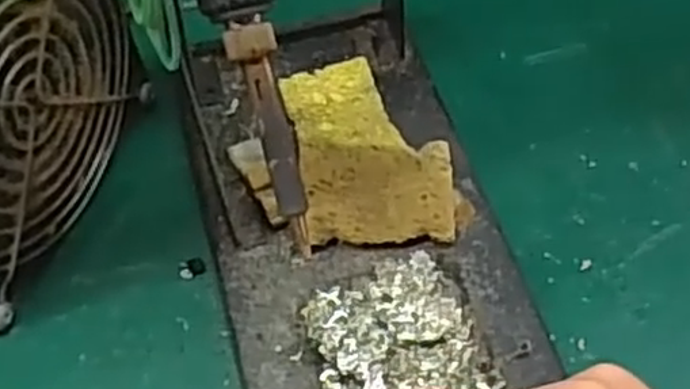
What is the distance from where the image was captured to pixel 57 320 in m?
0.33

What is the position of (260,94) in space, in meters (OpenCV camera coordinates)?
(-0.021, -0.026, 0.234)

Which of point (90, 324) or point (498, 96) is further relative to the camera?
point (498, 96)

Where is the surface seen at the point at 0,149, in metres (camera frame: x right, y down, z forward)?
(-0.106, -0.014, 0.296)

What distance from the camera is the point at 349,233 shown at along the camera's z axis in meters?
0.32

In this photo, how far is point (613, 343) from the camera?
305 millimetres

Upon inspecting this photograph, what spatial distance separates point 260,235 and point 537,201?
105 mm

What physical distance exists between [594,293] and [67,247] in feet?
0.63

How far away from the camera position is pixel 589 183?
34.5cm

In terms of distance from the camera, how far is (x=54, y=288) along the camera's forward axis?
0.34 metres

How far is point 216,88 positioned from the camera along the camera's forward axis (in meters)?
0.37

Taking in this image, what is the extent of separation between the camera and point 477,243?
32.0cm

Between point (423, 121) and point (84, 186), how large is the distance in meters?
0.13

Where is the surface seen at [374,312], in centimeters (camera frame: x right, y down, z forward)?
(1.1, 3.9, 30.3)

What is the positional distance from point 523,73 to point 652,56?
5.6cm

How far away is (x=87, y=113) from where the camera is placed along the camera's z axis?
0.34 metres

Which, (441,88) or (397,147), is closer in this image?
(397,147)

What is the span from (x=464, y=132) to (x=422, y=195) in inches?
2.04

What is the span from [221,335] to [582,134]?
0.16 m

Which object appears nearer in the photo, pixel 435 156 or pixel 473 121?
pixel 435 156

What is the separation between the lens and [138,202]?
0.35m
